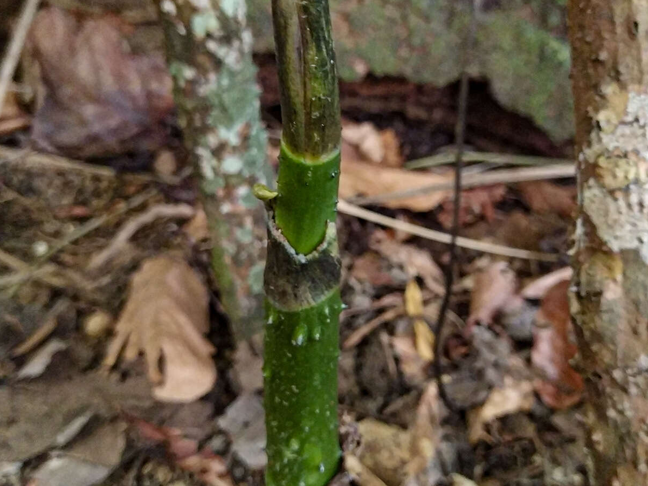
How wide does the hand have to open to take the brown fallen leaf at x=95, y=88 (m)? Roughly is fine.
Approximately 0.10m.
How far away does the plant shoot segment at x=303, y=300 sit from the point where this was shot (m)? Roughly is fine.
Approximately 0.38m.
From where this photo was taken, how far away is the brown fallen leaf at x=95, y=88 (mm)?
Approximately 713mm.
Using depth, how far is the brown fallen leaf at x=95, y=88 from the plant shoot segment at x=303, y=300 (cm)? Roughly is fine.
Approximately 38cm.
